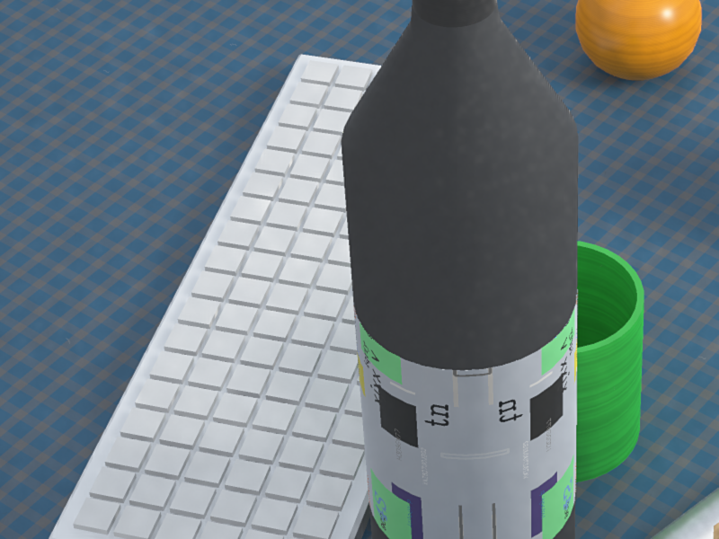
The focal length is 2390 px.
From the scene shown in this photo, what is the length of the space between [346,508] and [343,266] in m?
0.154

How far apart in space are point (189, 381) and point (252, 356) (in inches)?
1.29

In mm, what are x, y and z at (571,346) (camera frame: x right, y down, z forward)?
(83, 30, 936)

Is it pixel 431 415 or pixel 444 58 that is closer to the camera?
pixel 444 58

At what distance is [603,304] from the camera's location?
1.081 m

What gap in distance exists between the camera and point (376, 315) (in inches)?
35.84

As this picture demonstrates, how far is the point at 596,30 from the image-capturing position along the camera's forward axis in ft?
4.096

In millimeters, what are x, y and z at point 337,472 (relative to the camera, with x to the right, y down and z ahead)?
(-10, 90, 1059)

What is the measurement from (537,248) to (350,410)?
232mm

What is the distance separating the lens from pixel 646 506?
1.057 meters

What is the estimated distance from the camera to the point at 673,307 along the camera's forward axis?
1.149 meters

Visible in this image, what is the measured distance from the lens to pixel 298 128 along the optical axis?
1.242 m

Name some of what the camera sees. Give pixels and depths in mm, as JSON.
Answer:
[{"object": "keyboard", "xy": [251, 356], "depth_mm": 1117}]

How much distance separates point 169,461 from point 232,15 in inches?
14.02

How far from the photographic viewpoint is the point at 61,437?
3.636 feet

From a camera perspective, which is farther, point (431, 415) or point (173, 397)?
point (173, 397)

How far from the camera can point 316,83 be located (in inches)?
49.96

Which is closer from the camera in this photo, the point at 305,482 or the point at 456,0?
the point at 456,0
